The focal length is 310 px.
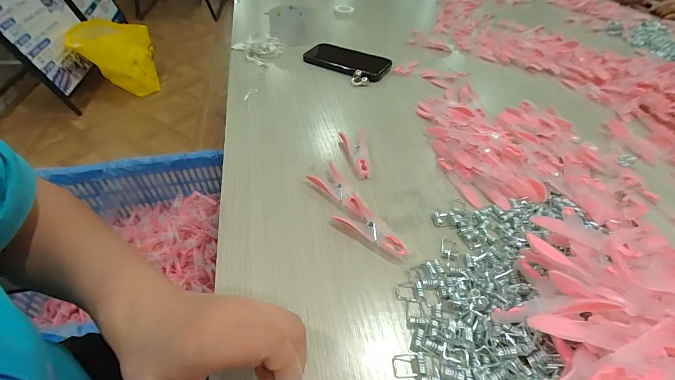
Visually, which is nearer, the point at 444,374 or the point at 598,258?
the point at 444,374

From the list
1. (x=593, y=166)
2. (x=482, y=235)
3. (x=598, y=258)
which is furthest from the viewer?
(x=593, y=166)

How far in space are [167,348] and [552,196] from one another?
15.05 inches

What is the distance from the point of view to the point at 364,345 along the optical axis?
9.17 inches

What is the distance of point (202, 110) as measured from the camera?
4.568 ft

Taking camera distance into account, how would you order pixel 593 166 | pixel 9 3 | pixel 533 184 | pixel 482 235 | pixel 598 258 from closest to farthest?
pixel 598 258 → pixel 482 235 → pixel 533 184 → pixel 593 166 → pixel 9 3

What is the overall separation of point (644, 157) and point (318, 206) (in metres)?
0.448

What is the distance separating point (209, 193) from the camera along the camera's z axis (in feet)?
3.003

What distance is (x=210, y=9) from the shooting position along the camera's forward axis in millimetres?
1905

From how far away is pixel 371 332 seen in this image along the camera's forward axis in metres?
0.239

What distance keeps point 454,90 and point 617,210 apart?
27.5 cm

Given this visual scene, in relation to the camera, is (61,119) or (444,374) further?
(61,119)

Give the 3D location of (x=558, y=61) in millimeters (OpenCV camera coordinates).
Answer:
(417, -243, 582)

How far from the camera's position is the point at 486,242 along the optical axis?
29.8cm

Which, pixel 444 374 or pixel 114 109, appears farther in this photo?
pixel 114 109

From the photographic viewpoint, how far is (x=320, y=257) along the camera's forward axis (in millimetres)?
287

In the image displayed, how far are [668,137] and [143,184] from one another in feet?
3.579

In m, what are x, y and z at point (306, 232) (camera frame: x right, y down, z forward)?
(-0.030, 0.042, 0.303)

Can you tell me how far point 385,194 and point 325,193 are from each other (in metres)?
0.065

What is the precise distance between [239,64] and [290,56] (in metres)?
0.090

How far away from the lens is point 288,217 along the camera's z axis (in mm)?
315

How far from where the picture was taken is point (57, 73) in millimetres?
1370

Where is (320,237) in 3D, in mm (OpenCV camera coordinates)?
(-16, 46, 301)
